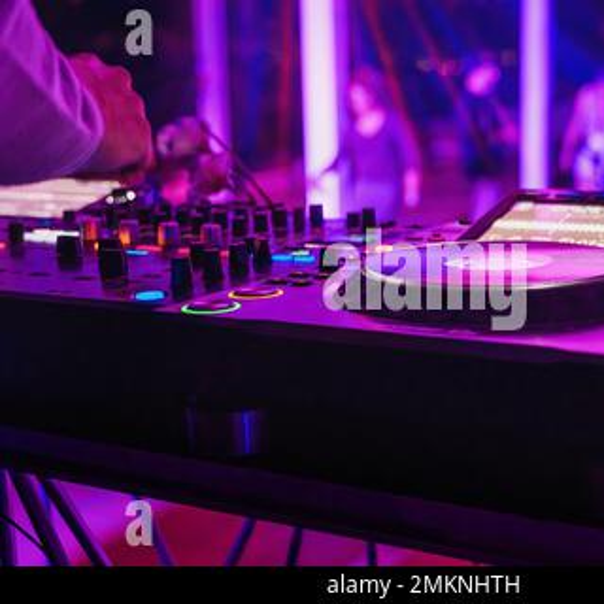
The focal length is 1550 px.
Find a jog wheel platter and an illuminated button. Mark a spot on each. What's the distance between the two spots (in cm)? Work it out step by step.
Jog wheel platter: pixel (508, 276), depth ~ 97.3 cm
Illuminated button: pixel (212, 308), depth ~ 100.0 cm
Gap in the image plane ~ 19.1 cm
Depth gap = 100.0 - 97.3 = 2.7 cm
Distance = sqrt(gap in the image plane**2 + depth gap**2) = sqrt(19.1**2 + 2.7**2) = 19.3 cm
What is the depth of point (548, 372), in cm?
89.5
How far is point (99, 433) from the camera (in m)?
1.06
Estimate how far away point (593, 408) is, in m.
0.89
